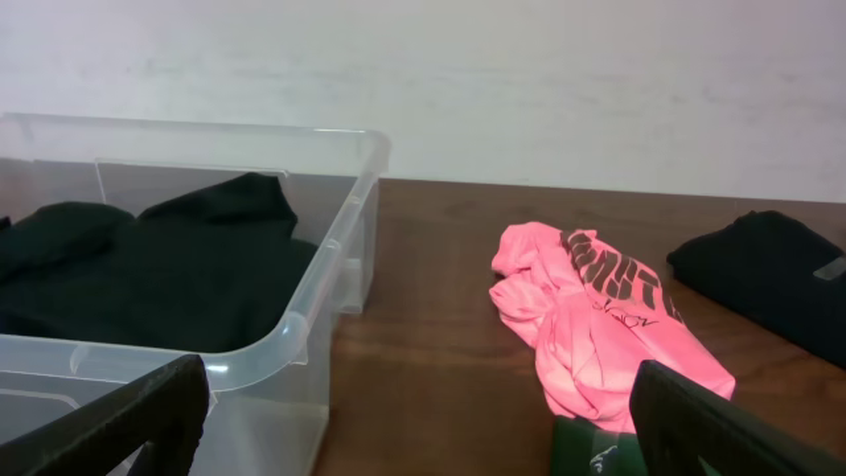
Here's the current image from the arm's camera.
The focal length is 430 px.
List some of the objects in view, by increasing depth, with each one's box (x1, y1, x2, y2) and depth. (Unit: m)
- clear plastic bin: [0, 114, 390, 476], 0.187 m
- dark green cloth: [550, 416, 648, 476], 0.239 m
- black cloth: [0, 173, 316, 353], 0.312 m
- pink shirt: [490, 222, 735, 432], 0.316 m
- black cloth: [668, 212, 846, 368], 0.374 m

